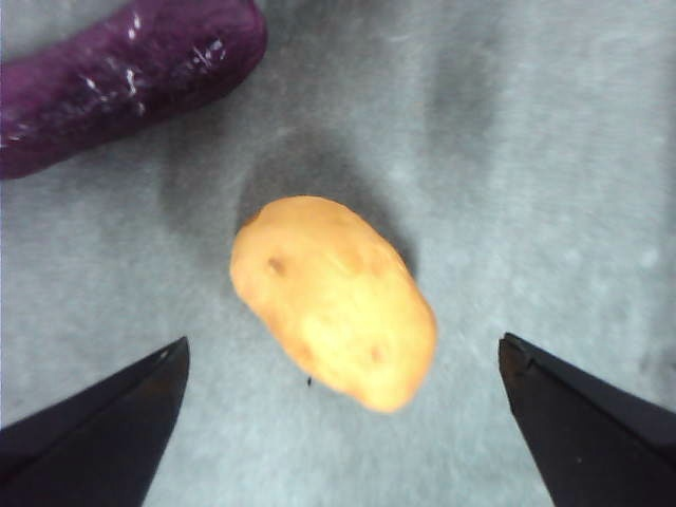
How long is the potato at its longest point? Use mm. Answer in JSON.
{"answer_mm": 89}

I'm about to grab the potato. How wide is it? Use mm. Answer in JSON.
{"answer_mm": 55}

